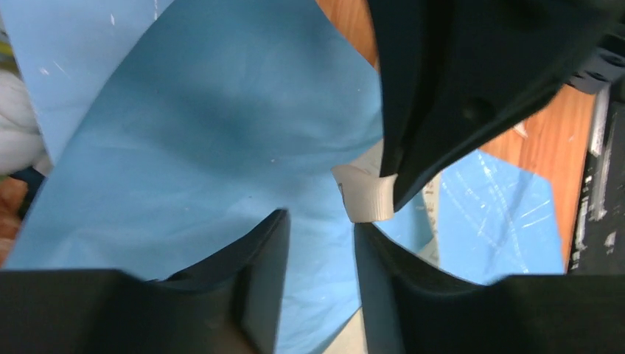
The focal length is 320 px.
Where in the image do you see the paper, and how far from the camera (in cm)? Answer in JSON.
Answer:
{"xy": [206, 133], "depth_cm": 15.3}

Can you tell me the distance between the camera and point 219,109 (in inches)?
5.96

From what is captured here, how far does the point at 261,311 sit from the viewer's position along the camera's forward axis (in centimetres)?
10.1

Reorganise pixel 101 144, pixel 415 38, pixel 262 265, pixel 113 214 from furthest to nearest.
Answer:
pixel 113 214 > pixel 101 144 > pixel 262 265 > pixel 415 38

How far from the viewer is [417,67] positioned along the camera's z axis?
81 mm

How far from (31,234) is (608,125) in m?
0.435

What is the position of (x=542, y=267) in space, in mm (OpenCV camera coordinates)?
(166, 64, 232)

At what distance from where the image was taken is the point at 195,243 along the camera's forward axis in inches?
6.80

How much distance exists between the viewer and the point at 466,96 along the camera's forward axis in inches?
3.03

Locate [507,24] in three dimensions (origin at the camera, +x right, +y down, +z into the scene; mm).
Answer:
(34, -28, 57)

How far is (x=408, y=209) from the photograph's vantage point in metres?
0.220

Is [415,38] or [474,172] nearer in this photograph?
[415,38]

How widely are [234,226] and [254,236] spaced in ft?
0.245

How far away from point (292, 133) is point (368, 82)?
0.184 ft

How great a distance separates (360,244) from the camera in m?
0.118

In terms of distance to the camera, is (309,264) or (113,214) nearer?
(113,214)

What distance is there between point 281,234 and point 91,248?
0.313 ft

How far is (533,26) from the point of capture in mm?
54
